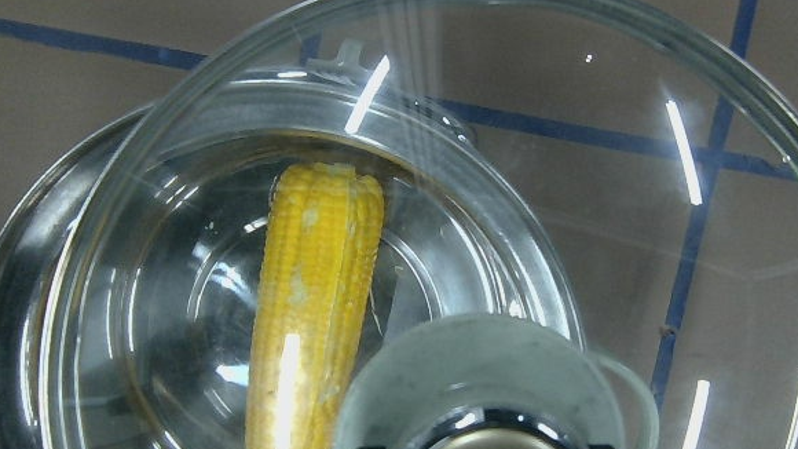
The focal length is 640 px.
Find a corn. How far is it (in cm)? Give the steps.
Location: (311, 345)
Endpoints: (252, 338), (355, 355)
Size in pixels = sqrt((355 - 252)**2 + (355 - 338)**2) = 104 px
True size ~ 4.7 cm
Distance = focal length * true size / size in pixels = 640 * 4.7 / 104 = 28.9 cm
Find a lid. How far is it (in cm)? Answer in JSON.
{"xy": [736, 331], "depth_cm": 39.0}
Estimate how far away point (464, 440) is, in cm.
12.5
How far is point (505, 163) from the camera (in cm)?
37.1
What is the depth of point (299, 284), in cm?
28.1
